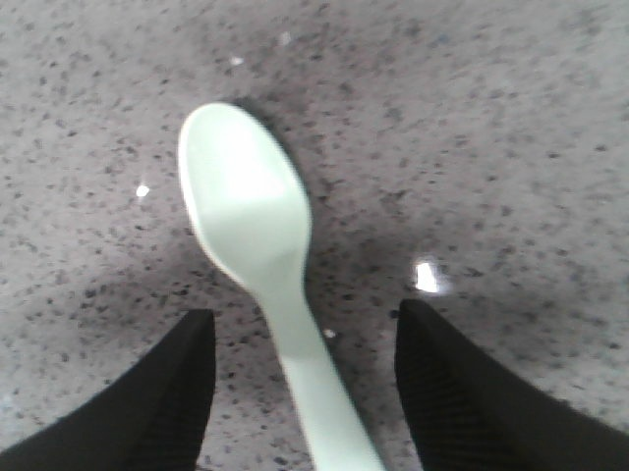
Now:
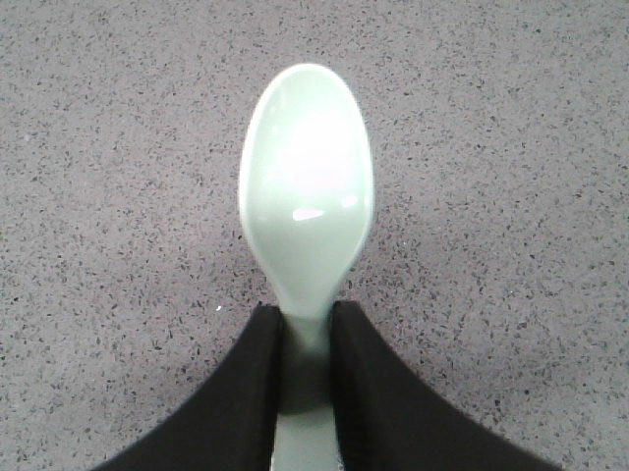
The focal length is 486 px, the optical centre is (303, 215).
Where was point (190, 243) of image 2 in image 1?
out of view
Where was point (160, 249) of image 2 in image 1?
out of view
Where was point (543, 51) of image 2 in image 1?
[454, 88]
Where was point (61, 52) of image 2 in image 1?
out of view
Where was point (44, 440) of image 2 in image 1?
out of view
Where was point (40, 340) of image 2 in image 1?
out of view
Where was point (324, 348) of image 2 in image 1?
moved
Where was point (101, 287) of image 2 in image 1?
out of view
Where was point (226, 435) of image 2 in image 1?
on the gripper
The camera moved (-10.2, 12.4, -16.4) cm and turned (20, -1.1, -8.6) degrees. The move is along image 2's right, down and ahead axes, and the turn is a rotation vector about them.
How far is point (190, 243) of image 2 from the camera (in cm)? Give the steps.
Match in image 1: out of view, so can't triangulate
Estimated depth ~ 27.3 cm
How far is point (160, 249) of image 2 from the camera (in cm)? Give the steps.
Match in image 1: out of view, so can't triangulate
Estimated depth ~ 27.2 cm
